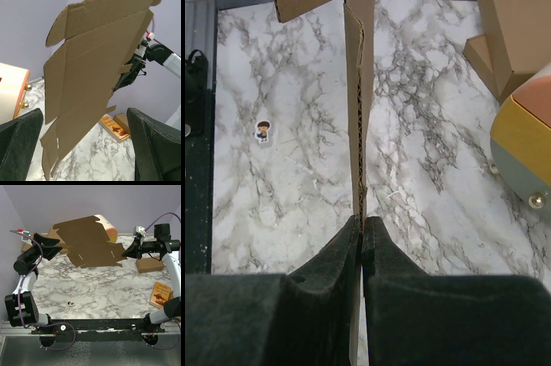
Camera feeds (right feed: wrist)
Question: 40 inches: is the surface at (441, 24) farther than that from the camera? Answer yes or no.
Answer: No

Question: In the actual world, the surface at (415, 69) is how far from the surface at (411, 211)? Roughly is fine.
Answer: Approximately 12 inches

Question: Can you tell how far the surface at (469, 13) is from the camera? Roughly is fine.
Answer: Approximately 26 inches

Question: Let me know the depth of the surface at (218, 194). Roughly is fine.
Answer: Approximately 20 inches

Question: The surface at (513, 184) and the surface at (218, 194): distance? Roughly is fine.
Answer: Approximately 19 inches

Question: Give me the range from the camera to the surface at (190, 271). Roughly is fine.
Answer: Approximately 19 inches

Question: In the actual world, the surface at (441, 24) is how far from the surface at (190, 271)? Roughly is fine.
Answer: Approximately 26 inches

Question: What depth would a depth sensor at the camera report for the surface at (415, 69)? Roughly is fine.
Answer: Approximately 24 inches

